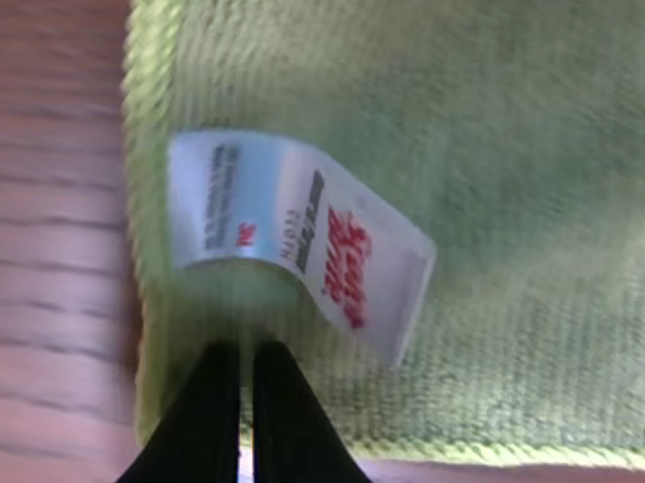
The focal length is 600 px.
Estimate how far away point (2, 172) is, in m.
0.095
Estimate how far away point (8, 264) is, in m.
0.098
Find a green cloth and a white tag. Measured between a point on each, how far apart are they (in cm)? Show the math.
Green cloth: at (504, 8), depth: about 8.7 cm
White tag: at (269, 205), depth: about 9.1 cm
Difference across the image: about 4.4 cm
Depth difference = 9.1 - 8.7 = 0.4 cm
Distance = sqrt(difference across the image^2 + depth difference^2) = sqrt(4.4^2 + 0.4^2) = 4.4 cm
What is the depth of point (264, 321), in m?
0.095
